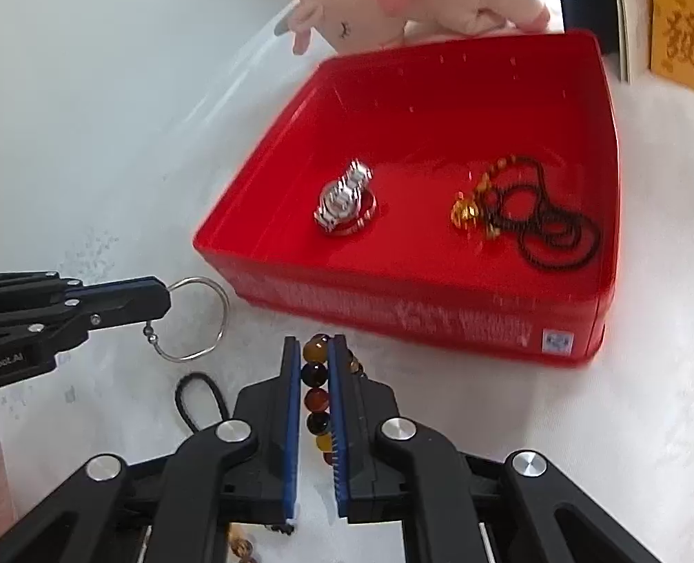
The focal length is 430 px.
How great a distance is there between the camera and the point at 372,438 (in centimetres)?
8.3

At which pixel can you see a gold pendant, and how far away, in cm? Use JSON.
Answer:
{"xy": [466, 211], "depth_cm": 27.3}

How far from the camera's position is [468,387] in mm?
215

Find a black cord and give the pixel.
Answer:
(195, 398)

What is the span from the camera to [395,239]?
29.3 centimetres

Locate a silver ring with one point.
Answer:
(193, 317)

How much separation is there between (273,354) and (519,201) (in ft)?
0.64

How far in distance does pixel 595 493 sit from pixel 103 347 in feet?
1.32

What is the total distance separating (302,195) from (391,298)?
7.11 inches

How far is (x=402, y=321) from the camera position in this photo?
0.22m

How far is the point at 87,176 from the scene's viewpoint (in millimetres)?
1017

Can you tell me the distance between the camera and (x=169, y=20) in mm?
1073

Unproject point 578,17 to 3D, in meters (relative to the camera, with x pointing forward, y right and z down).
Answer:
(0.283, 0.215, -0.227)

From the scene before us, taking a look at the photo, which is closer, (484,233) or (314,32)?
(484,233)

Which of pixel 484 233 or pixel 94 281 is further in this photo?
pixel 94 281

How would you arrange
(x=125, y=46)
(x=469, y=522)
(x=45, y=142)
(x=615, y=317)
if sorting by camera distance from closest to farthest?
1. (x=469, y=522)
2. (x=615, y=317)
3. (x=45, y=142)
4. (x=125, y=46)

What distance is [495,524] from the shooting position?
71mm

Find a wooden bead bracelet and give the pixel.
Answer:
(243, 561)

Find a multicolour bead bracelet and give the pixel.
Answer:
(316,394)

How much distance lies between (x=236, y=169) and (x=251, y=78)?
244mm

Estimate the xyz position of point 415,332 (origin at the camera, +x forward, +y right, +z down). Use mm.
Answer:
(227, 37, 28)

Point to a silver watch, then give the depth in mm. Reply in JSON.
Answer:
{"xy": [344, 200], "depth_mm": 305}

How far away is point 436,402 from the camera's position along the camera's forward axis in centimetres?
21.8
